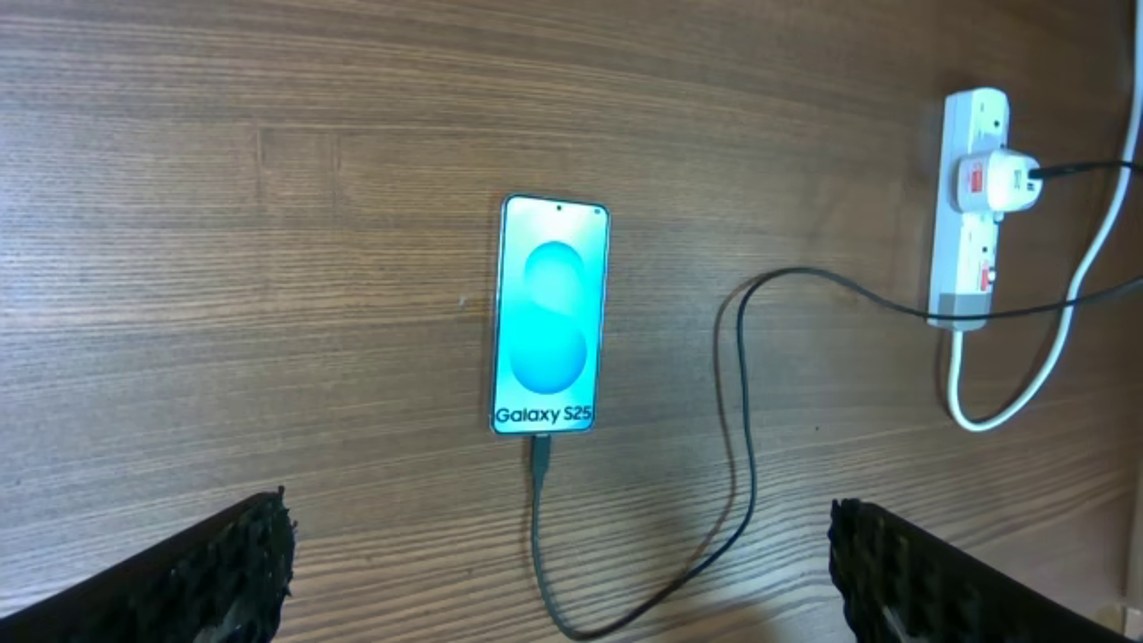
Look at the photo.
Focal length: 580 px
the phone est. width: 69 millimeters.
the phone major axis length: 144 millimeters.
